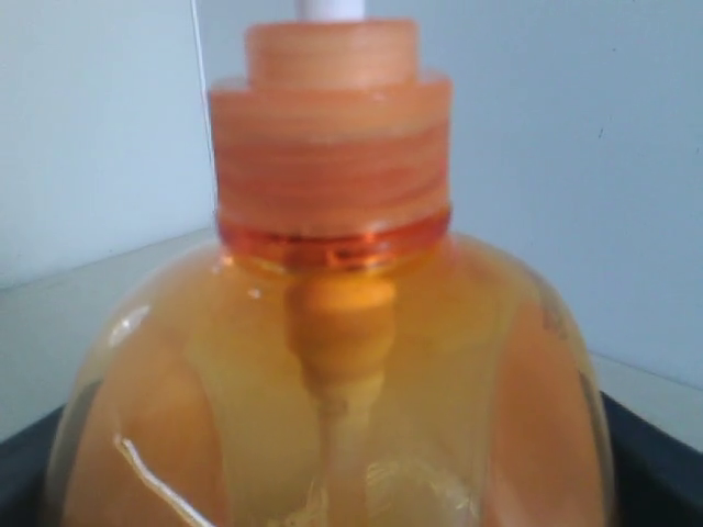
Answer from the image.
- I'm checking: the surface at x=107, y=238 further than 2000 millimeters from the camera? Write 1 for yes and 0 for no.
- 0
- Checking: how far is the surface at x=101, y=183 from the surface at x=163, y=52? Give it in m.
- 0.173 meters.
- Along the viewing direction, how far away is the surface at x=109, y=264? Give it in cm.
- 64.5 centimeters.
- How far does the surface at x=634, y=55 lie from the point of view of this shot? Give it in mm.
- 357 millimeters.
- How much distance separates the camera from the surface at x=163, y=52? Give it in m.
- 0.649 meters.
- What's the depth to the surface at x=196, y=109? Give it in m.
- 0.694 meters.
